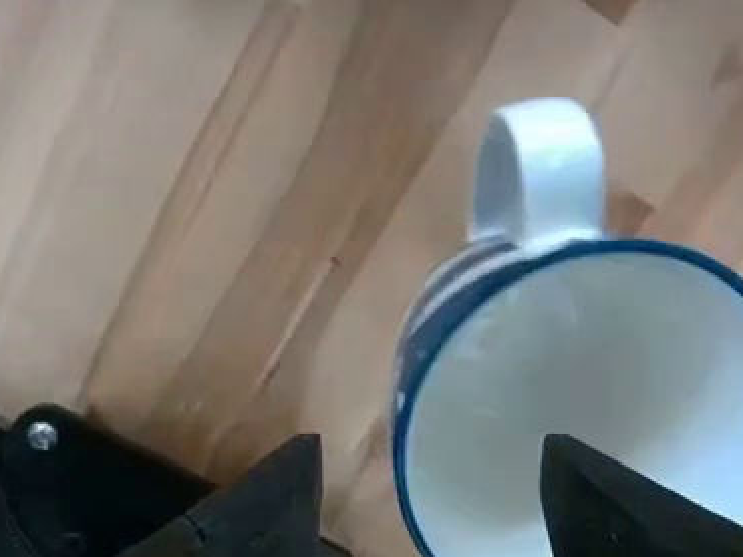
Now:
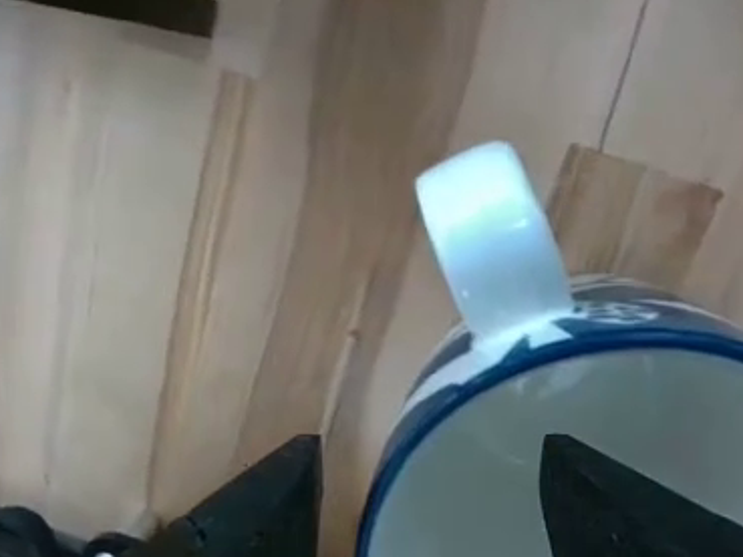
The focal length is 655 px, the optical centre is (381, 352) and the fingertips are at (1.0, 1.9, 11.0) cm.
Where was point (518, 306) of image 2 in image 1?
[559, 224]
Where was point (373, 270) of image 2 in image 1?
[364, 206]
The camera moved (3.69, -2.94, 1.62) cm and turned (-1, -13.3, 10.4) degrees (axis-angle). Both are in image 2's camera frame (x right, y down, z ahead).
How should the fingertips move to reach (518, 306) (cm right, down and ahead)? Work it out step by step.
Match in image 1: (559, 224)
Lens distortion: small
Without the rotation = (559, 224) rotated by (1, 13.3, -10.4) degrees = (706, 152)
Parallax in x = 706 - 518 = 188 px
Pixels from centre = 706 - 381 = 325 px
Depth = (focal length * move right - pixels from centre * move ahead) / parallax = (655 * 3.69 - 325 * 1.62) / 188 = (2416.95 - 526.5) / 188 = 1890.45 / 188 = 10.1 cm
Right of the camera = (x - centre x) * depth / focal length = (518 - 381) * 10.1 / 655 = 2.1 cm
Down from the camera = (y - centre y) * depth / focal length = (306 - 352) * 10.1 / 655 = -0.7 cm
From the fingertips = (right, down, depth) - fingertips = (2.1, -0.7, 10.1) - (1.0, 1.9, 11.0) = (1.1, -2.6, -0.9) cm
Between the fingers? no
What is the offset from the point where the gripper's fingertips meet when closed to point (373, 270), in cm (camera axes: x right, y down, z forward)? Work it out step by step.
Match in image 1: (364, 206)
Lens distortion: small
Without the rotation = (364, 206) rotated by (1, 13.3, -10.4) degrees = (489, 183)
Parallax in x = 489 - 373 = 116 px
Pixels from centre = 489 - 381 = 108 px
Depth = (focal length * move right - pixels from centre * move ahead) / parallax = (655 * 3.69 - 108 * 1.62) / 116 = (2416.95 - 174.96) / 116 = 2241.99 / 116 = 19.3 cm
Right of the camera = (x - centre x) * depth / focal length = (373 - 381) * 19.3 / 655 = -0.2 cm
Down from the camera = (y - centre y) * depth / focal length = (270 - 352) * 19.3 / 655 = -2.4 cm
From the fingertips = (right, down, depth) - fingertips = (-0.2, -2.4, 19.3) - (1.0, 1.9, 11.0) = (-1.2, -4.3, 8.3) cm
Between the fingers? no
